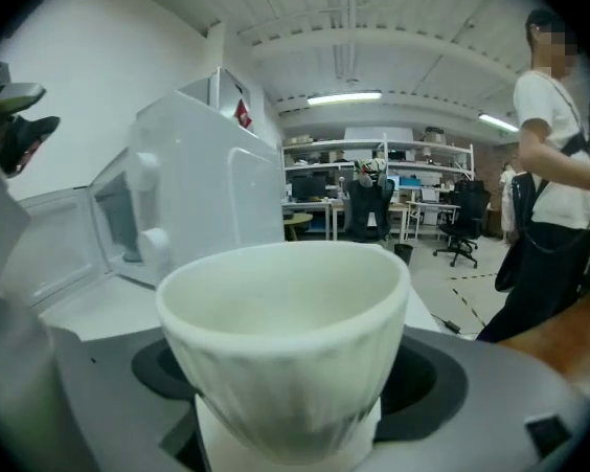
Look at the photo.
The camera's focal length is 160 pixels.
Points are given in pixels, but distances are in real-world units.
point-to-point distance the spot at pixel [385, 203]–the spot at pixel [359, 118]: 2.51 m.
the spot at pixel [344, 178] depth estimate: 2.45 m.
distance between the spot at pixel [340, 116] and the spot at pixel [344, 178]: 1.77 m.
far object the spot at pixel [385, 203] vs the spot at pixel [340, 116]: The spot at pixel [340, 116].
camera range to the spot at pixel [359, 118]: 2.90 m.
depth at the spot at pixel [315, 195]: 2.84 m.
